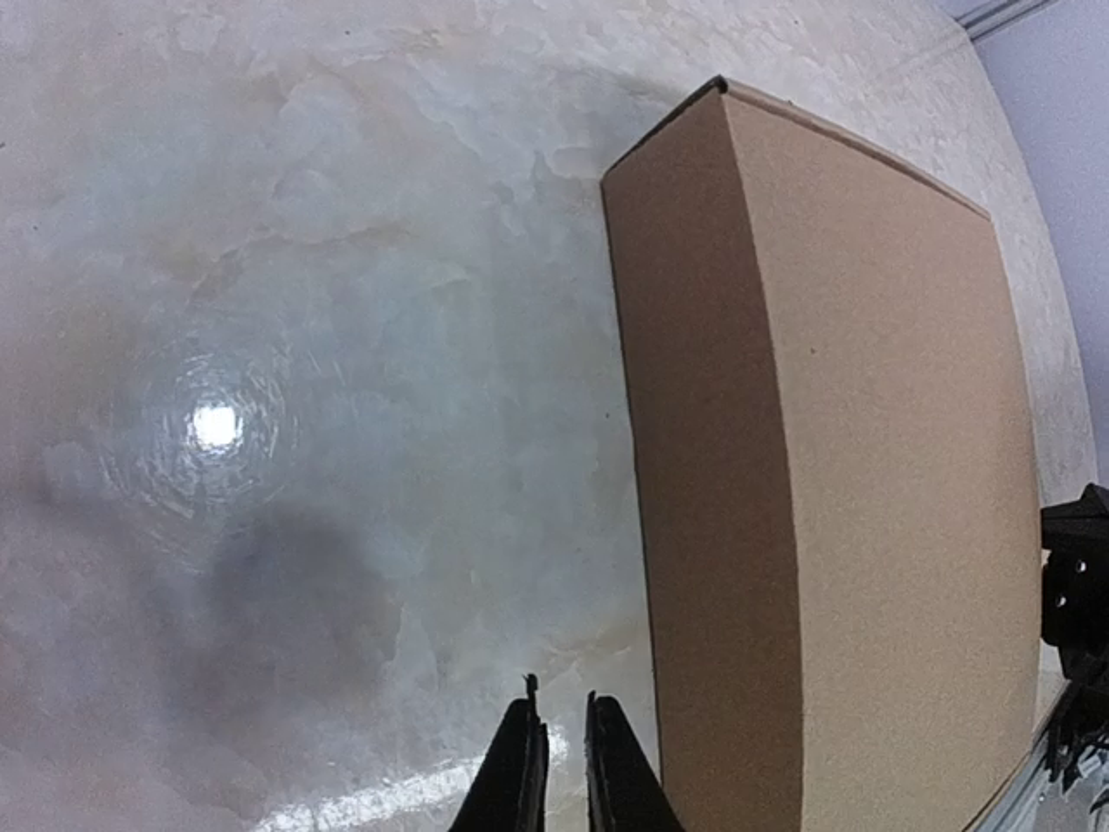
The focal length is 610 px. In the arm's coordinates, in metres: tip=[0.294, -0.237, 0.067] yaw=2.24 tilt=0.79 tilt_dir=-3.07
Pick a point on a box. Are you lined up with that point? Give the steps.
Box: at (829, 397)
Spot straight below the gripper: (444, 654)
Error right in the image: about 0.080 m
Error up in the image: about 0.062 m
Image right, in the arm's axes = (cos(yaw), sin(yaw)) = (cos(2.24), sin(2.24)) = (-0.620, 0.784)
Image up, in the arm's axes = (-sin(yaw), cos(yaw)) = (-0.784, -0.620)
Move = error right * image right + error up * image up = 0.080 * (-0.620, 0.784) + 0.062 * (-0.784, -0.620) = (-0.098, 0.024) m
Target = tip + move = (0.294, -0.237) + (-0.098, 0.024) = (0.196, -0.213) m
Distance to move = sqrt((-0.098)^2 + 0.024^2) = 0.101 m
Lined up (within 0.02 m)? 0.101 >= 0.02, so no
